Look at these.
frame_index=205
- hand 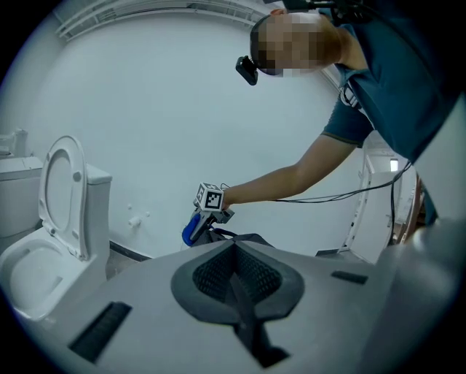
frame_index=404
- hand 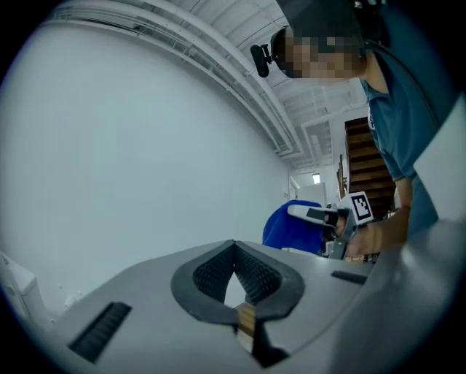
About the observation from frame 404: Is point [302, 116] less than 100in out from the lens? Yes.
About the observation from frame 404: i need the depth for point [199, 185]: The range from the camera to point [199, 185] is 34.0in.
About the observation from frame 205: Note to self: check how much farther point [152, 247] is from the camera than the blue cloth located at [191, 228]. The depth of point [152, 247] minus the depth of the blue cloth located at [191, 228] comes out to 12.9in.
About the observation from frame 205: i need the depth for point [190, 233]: Point [190, 233] has a depth from the camera of 14.0in.
